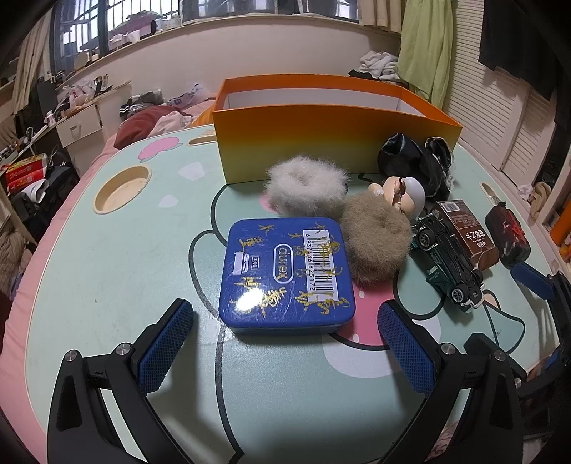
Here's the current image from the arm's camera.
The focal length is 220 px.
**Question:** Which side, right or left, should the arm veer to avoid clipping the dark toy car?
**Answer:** left

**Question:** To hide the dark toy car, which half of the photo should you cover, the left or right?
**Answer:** right

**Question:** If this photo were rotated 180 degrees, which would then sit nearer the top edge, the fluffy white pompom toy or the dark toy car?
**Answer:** the dark toy car

